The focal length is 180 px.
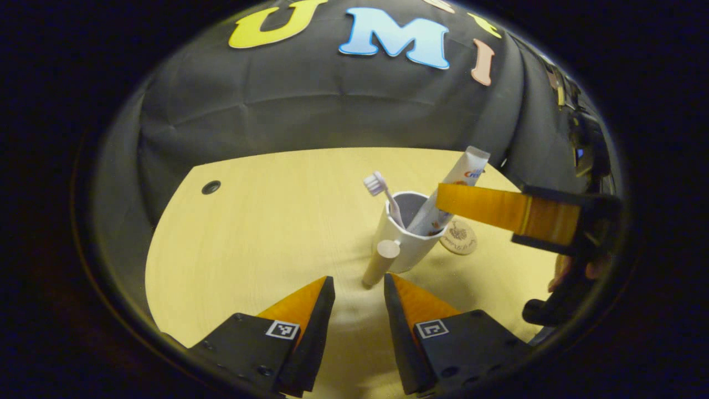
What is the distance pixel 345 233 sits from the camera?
35.5 centimetres

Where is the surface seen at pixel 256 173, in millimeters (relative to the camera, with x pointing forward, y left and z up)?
(490, 310, 100)

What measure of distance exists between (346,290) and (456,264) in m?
0.23

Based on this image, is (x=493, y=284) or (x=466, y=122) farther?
(x=466, y=122)

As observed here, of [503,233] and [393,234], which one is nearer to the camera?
[393,234]

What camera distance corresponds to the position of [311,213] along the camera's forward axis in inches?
15.37

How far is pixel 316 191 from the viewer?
0.45 meters

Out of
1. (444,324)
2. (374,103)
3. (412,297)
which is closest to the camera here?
(444,324)

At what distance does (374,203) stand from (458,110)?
0.71 meters

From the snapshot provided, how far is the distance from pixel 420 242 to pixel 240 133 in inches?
27.76

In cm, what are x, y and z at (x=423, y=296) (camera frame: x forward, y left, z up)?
(10.1, -4.8, -7.6)

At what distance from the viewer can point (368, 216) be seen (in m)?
0.40

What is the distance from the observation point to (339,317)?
0.22 m

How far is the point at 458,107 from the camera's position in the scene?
0.63 m

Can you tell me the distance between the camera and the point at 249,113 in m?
0.48

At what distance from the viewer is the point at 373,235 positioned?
356mm

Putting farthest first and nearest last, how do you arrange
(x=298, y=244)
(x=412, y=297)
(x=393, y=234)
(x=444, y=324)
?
(x=298, y=244) → (x=393, y=234) → (x=412, y=297) → (x=444, y=324)

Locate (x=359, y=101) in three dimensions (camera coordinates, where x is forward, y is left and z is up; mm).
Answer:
(563, -15, 425)

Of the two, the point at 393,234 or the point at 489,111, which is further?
the point at 489,111

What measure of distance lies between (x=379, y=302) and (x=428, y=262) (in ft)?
0.44

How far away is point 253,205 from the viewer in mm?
387

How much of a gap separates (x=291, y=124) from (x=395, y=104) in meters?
0.42

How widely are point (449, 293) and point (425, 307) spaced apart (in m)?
0.24
